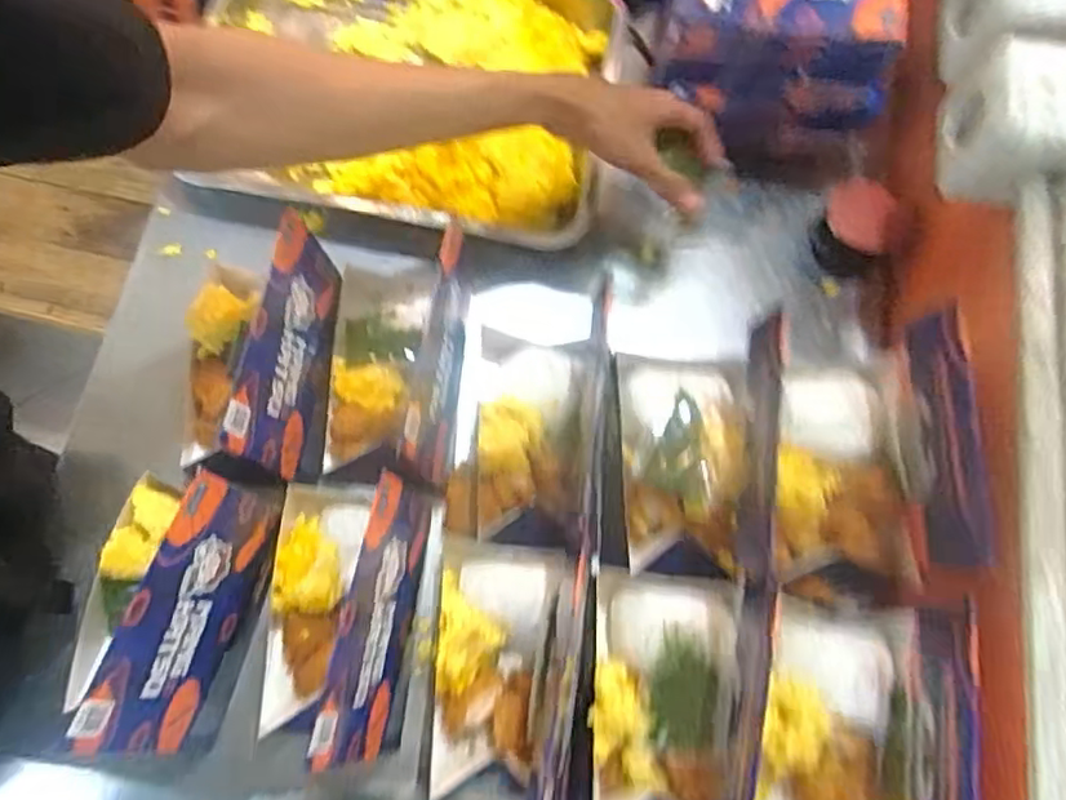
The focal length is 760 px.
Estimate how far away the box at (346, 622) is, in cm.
53.1
